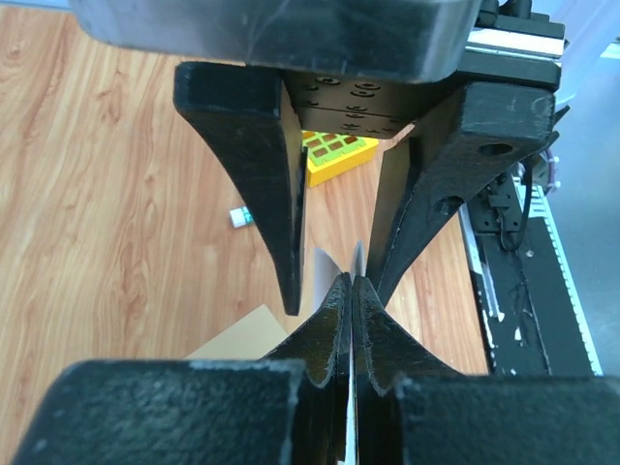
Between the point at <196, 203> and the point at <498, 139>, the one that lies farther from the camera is the point at <196, 203>.
